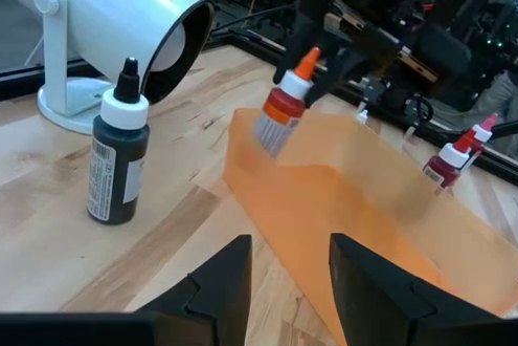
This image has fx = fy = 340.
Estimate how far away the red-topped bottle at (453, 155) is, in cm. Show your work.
Actual size ≈ 2.8 cm
Opposite edges: (443, 147), (463, 163)
Size in the image = sqrt((463 - 443)^2 + (163 - 147)^2) = 26 px
Depth = focal length * actual size / size in the image = 340 * 2.8 / 26 = 36.6 cm
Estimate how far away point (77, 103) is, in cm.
32.8
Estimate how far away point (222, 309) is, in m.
0.064
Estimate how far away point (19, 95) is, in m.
0.337
